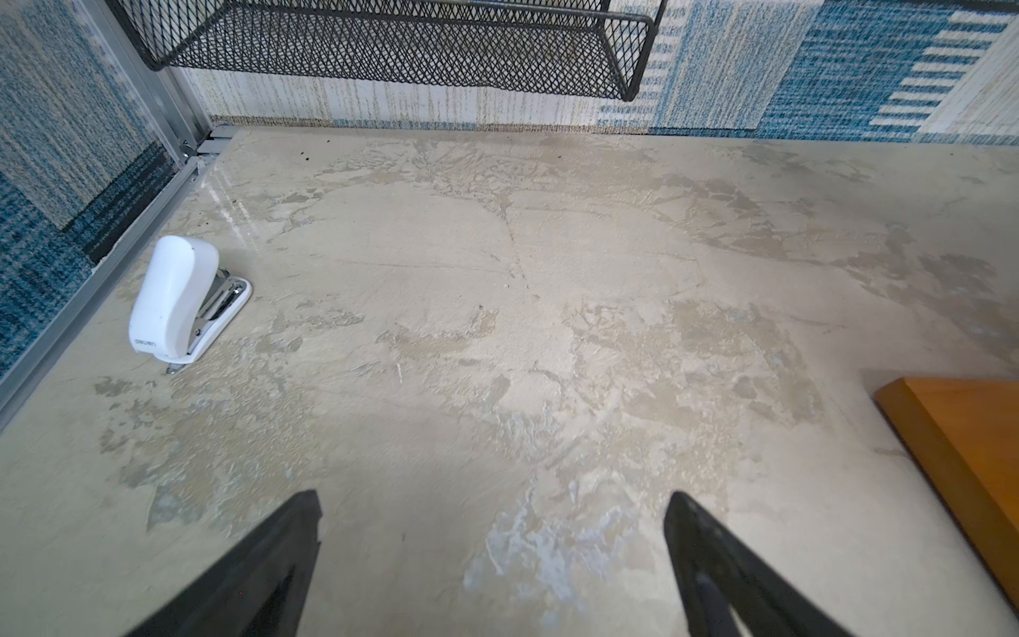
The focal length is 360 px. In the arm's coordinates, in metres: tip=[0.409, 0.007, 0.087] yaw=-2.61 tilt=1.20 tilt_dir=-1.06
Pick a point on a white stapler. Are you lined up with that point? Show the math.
White stapler: at (175, 298)
Going straight down, the gripper lands at: (479, 564)
Offset right in the image ≈ -0.154 m
Offset up in the image ≈ 0.101 m
Image right, in the arm's axes = (cos(yaw), sin(yaw)) = (cos(-2.61), sin(-2.61)) = (-0.862, -0.507)
Image up, in the arm's axes = (-sin(yaw), cos(yaw)) = (0.507, -0.862)
Move = offset right * image right + offset up * image up = -0.154 * (-0.862, -0.507) + 0.101 * (0.507, -0.862) = (0.184, -0.009) m
Target = tip + move = (0.409, 0.007) + (0.184, -0.009) = (0.593, -0.002) m
Distance to move = sqrt(0.184^2 + (-0.009)^2) = 0.184 m
Lined up (within 0.02 m)? 0.184 >= 0.02, so no
